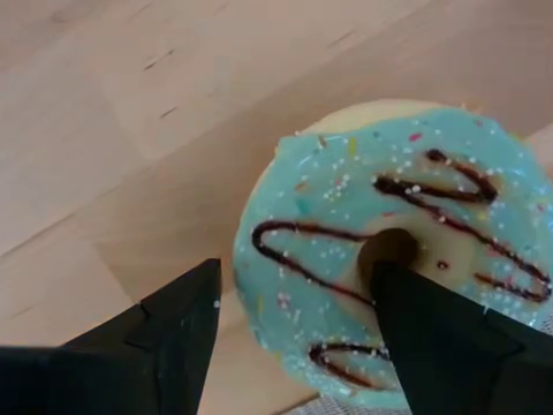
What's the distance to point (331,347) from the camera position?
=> Maybe 9.7 cm.
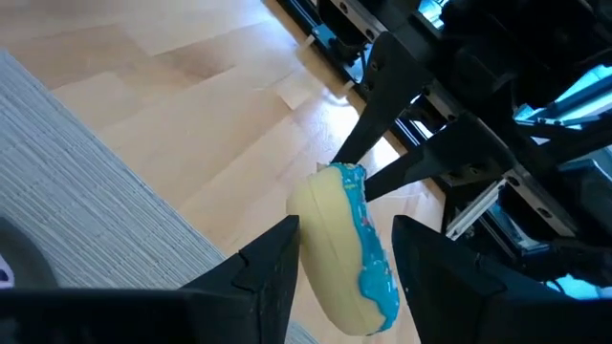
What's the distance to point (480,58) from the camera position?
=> Maybe 12.5 cm.
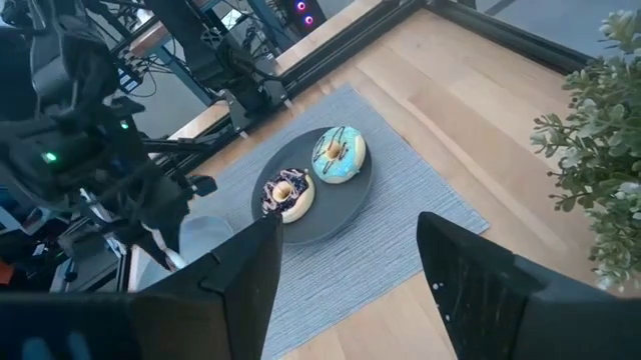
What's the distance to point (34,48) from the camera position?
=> Maybe 33.4 cm.
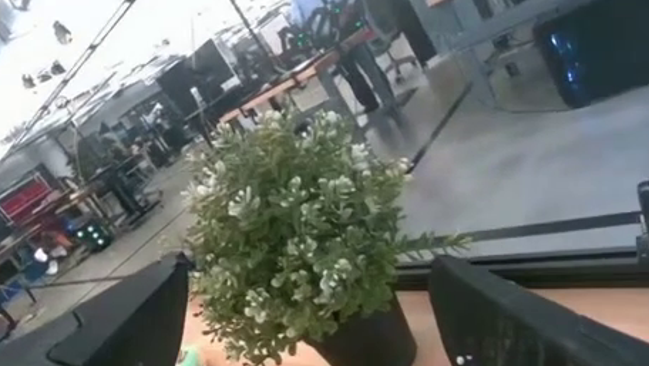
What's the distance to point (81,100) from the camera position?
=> Maybe 342.5 cm.
